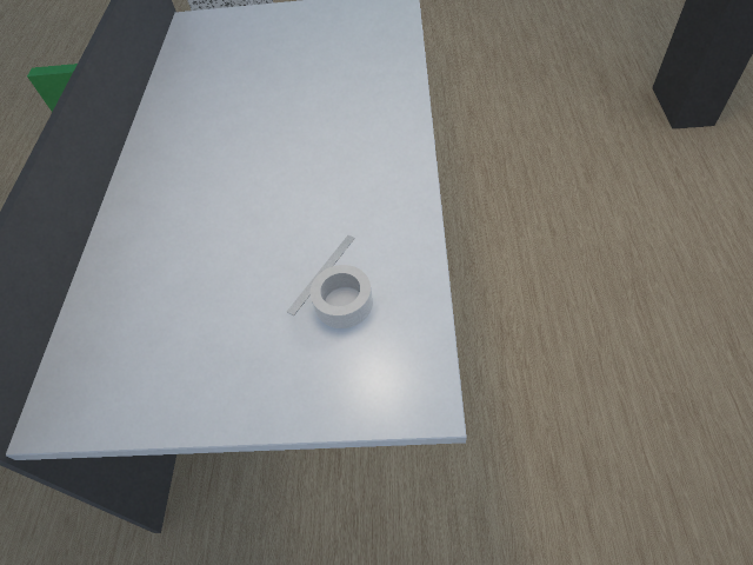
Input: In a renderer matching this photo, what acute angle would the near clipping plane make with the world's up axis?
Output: Approximately 55°.
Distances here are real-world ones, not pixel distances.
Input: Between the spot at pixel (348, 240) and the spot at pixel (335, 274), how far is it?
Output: Approximately 126 mm.
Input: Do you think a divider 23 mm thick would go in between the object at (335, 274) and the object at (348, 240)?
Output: No.
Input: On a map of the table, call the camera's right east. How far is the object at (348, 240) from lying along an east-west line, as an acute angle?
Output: Approximately 58°.
